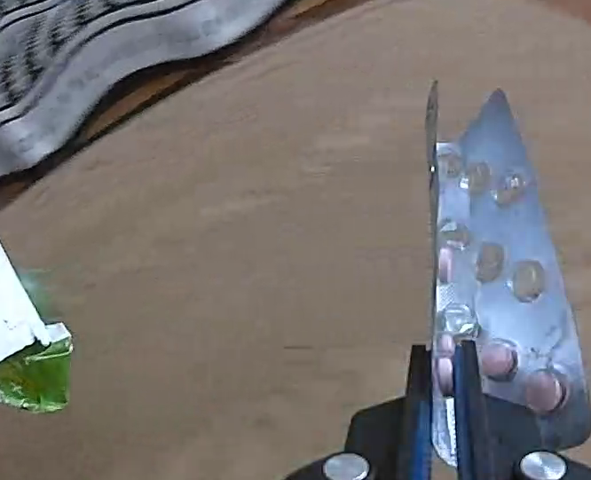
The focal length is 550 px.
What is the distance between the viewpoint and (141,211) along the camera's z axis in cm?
40.9

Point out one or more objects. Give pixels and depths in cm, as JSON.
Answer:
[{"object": "silver blister pack", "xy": [503, 271], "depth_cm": 13.3}]

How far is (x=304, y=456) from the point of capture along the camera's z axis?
22.4 centimetres

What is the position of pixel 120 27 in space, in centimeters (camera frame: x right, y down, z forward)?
(-34.1, -37.5, 91.1)

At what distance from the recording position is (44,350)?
0.216 metres

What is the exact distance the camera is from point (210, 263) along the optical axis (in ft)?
1.096

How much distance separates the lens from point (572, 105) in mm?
291

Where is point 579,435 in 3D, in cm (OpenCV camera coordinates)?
(6.4, 4.7, 10.9)

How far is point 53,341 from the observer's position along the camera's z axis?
0.218 metres

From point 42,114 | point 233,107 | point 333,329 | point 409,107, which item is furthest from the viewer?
point 42,114

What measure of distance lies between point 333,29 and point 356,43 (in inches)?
1.86

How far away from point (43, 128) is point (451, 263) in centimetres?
100.0

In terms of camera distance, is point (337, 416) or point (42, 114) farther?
point (42, 114)

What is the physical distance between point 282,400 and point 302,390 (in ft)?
0.035

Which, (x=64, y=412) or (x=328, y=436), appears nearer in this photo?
(x=328, y=436)

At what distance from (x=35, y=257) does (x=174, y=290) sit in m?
0.196

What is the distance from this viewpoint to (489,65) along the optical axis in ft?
1.149

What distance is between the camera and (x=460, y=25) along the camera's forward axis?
0.400 m
